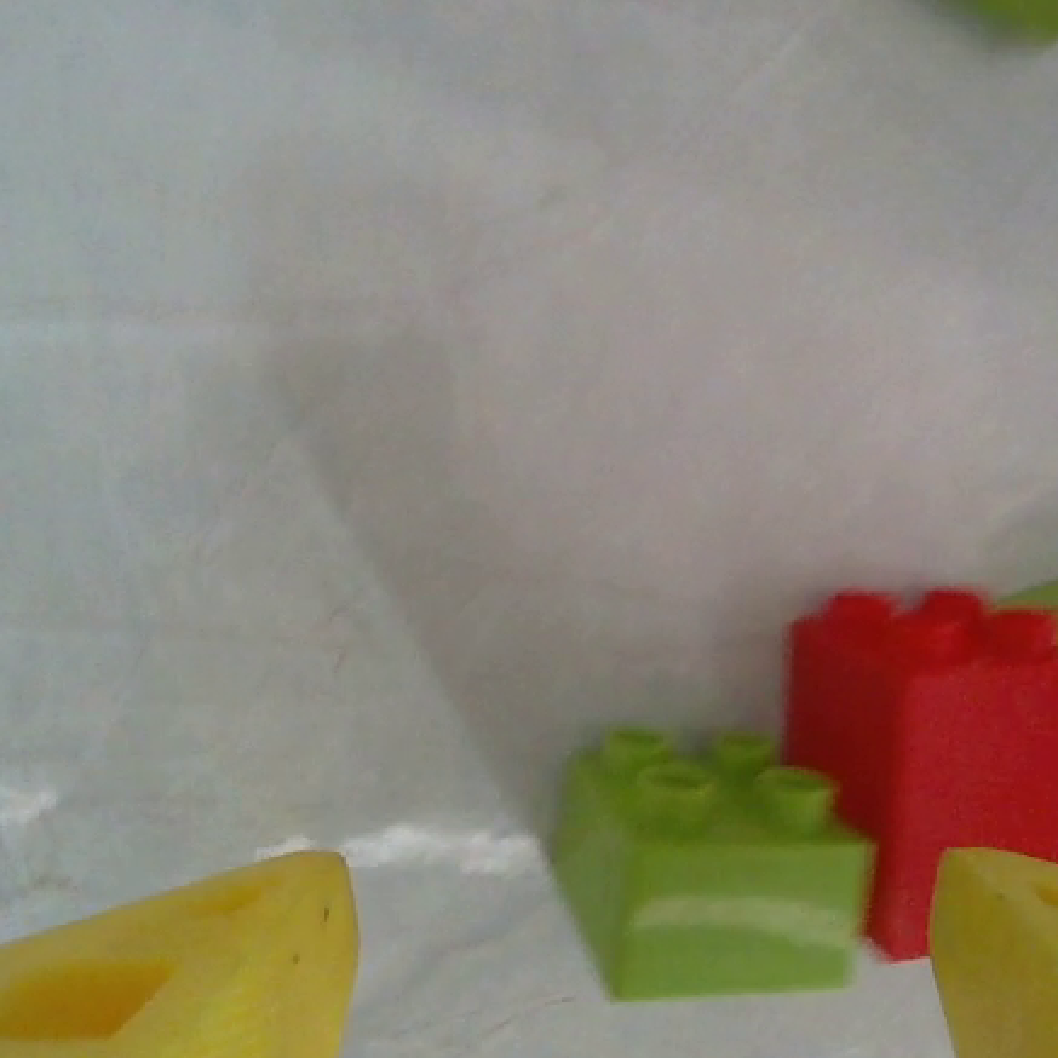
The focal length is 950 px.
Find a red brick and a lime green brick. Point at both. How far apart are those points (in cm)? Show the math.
Red brick: at (947, 768), depth ~ 11.8 cm
Lime green brick: at (710, 858), depth ~ 11.0 cm
Offset in the image plane ~ 3.1 cm
Depth offset = 11.8 - 11.0 = 0.8 cm
Straight-line distance = sqrt(offset in the image plane**2 + depth offset**2) = sqrt(3.1**2 + 0.8**2) = 3.2 cm
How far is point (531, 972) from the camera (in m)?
0.139
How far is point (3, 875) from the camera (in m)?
0.116
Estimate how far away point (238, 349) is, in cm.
11.7
